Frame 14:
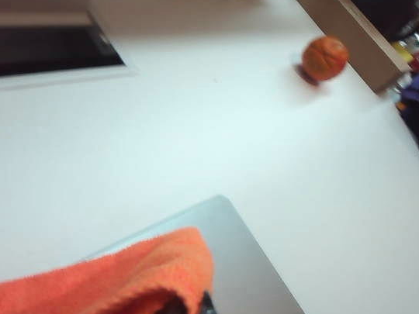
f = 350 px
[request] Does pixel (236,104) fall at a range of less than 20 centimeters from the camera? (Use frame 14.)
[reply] no
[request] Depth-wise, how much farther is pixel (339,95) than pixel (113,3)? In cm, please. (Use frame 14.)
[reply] 16.7 centimeters
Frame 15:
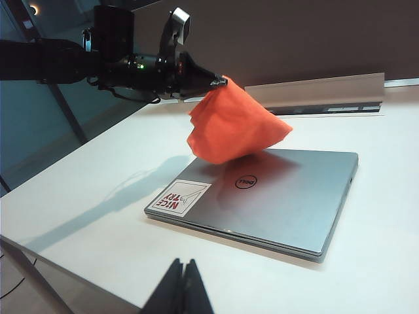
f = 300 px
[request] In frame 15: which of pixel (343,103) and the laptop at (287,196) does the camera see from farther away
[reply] pixel (343,103)
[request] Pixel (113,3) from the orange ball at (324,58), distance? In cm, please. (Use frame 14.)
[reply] 33.6 centimeters
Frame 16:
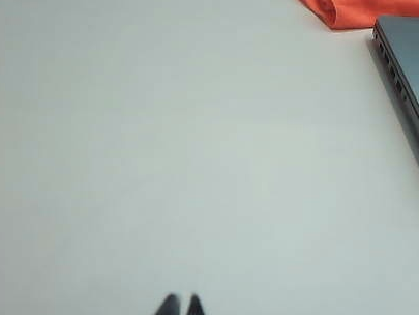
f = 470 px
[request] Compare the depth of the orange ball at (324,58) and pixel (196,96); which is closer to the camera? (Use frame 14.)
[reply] pixel (196,96)
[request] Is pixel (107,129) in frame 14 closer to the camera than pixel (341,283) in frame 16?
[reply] no
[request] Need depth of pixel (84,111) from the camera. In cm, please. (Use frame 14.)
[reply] 36.1 centimeters
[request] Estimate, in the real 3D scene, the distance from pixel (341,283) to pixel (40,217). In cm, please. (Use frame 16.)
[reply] 16.6 centimeters
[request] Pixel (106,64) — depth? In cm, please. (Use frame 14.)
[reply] 41.3 centimeters
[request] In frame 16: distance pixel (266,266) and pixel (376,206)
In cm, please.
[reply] 8.2 centimeters
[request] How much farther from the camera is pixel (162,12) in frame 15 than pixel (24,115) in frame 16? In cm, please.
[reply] 58.3 centimeters
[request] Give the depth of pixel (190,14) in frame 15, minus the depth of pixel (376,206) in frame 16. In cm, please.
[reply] 60.8 centimeters
